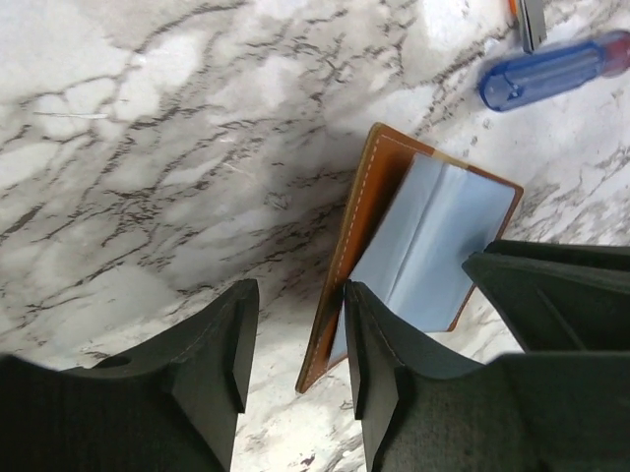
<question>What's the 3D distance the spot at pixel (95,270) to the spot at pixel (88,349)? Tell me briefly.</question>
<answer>Approximately 3.3cm.</answer>
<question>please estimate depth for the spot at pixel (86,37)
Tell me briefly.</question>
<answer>Maybe 10.5cm.</answer>
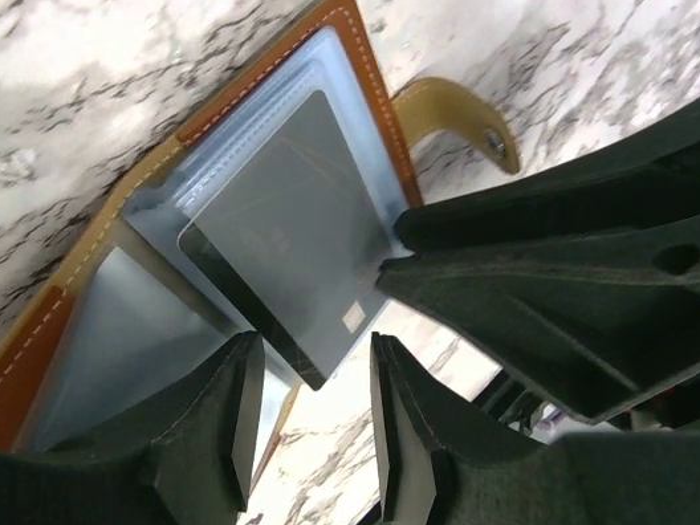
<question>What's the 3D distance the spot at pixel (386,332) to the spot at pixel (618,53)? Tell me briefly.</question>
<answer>Approximately 17.8cm.</answer>
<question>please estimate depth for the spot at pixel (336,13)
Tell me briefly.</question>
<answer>Maybe 13.6cm.</answer>
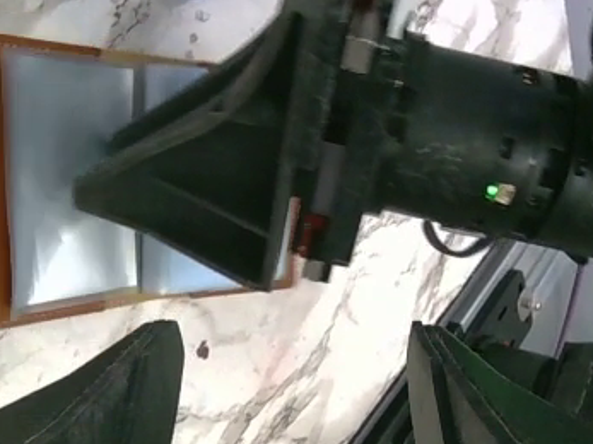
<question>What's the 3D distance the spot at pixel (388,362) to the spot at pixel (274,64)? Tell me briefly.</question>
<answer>Approximately 30.4cm.</answer>
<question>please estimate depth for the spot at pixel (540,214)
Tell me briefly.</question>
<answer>Maybe 20.5cm.</answer>
